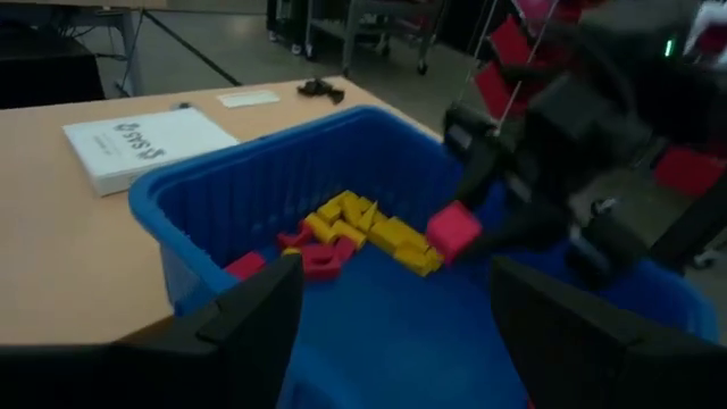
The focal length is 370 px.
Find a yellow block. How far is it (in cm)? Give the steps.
Pixel: (324, 233)
Edges: (307, 216), (332, 241)
Apparent size = sqrt((332 - 307)^2 + (241 - 216)^2) = 35 px
Real size: about 6.3 cm
Depth = focal length * real size / apparent size = 370 * 6.3 / 35 = 66.6 cm
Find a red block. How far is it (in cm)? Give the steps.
Pixel: (452, 226)
Edges: (434, 246), (469, 211)
Apparent size = sqrt((469 - 434)^2 + (246 - 211)^2) = 49 px
Real size: about 3.9 cm
Depth = focal length * real size / apparent size = 370 * 3.9 / 49 = 29.4 cm
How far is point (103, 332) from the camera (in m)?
0.479
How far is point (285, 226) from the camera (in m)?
0.610
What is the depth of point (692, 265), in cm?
207.1
